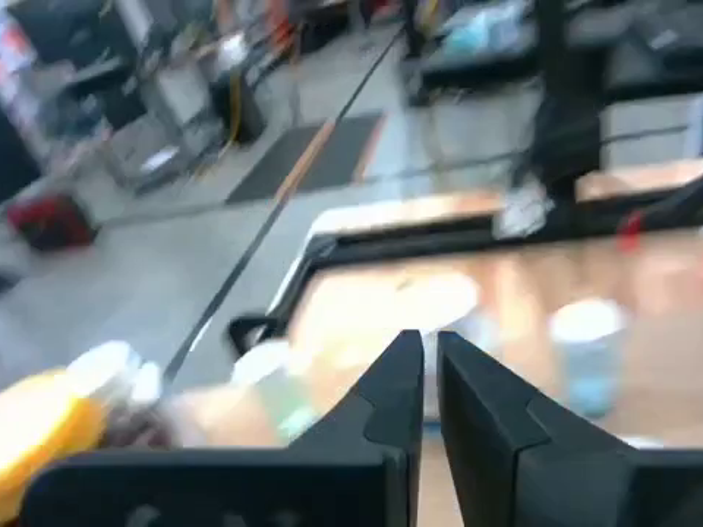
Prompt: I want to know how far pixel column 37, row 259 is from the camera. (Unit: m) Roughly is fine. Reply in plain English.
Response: I'd estimate 3.6 m.

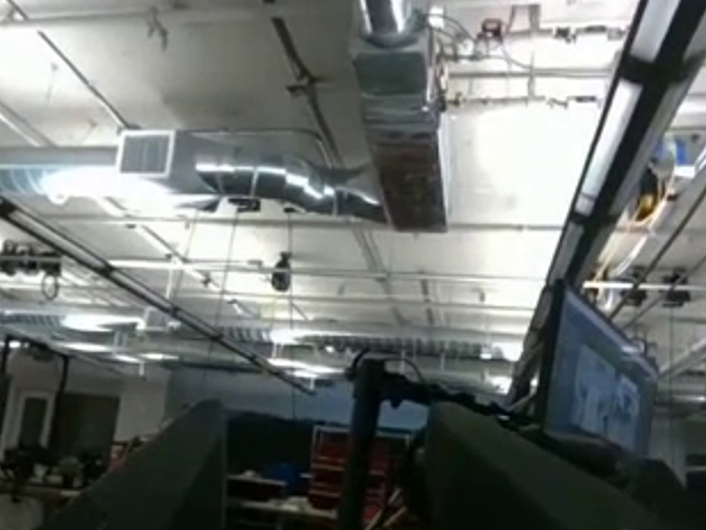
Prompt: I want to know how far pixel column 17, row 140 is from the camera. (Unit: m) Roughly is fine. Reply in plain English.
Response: I'd estimate 4.0 m.

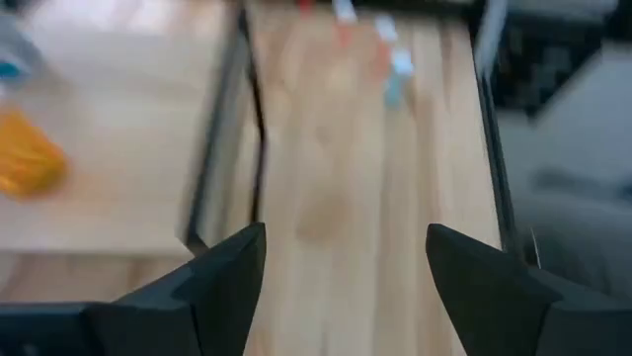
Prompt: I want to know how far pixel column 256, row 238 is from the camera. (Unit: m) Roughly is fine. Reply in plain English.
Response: I'd estimate 0.1 m.

